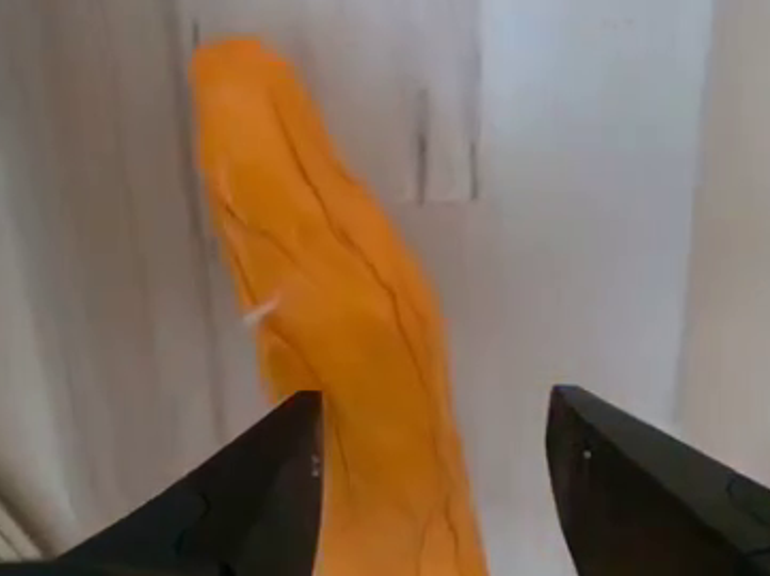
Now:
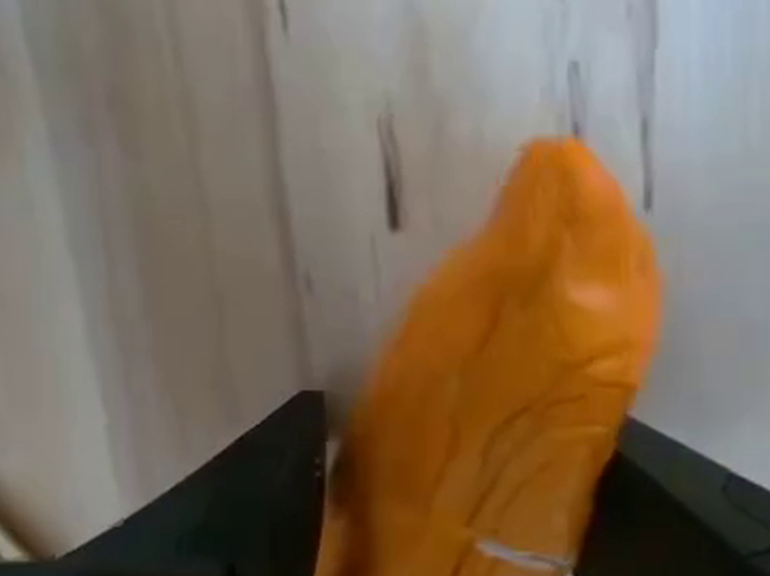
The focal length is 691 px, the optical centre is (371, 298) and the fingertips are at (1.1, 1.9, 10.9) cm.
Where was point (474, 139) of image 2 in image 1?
[349, 144]
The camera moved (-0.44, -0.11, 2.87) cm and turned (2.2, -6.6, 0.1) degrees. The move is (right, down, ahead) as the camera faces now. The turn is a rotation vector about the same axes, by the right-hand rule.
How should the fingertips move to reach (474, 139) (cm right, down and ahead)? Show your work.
Match in image 1: (349, 144)
Lens distortion: small
Corrected for the turn = (349, 144) rotated by (-2.2, 6.6, -0.1) degrees = (428, 171)
Disparity in x = 428 - 474 = -46 px
Pixels from centre = 428 - 371 = 57 px
Depth = (focal length · move right - pixels from centre · move ahead) / disparity = (691 · (-0.44) - 57 · 2.87) / (-46) = (-304.04 - 163.59) / (-46) = -467.63 / (-46) = 10.2 cm
Right of the camera = (x - centre x) · depth / focal length = (474 - 371) · 10.2 / 691 = 1.5 cm
Down from the camera = (y - centre y) · depth / focal length = (139 - 298) · 10.2 / 691 = -2.3 cm
Offset = (right, down, depth) - fingertips = (1.5, -2.3, 10.2) - (1.1, 1.9, 10.9) = (0.4, -4.2, -0.7) cm
Between the fingers? no
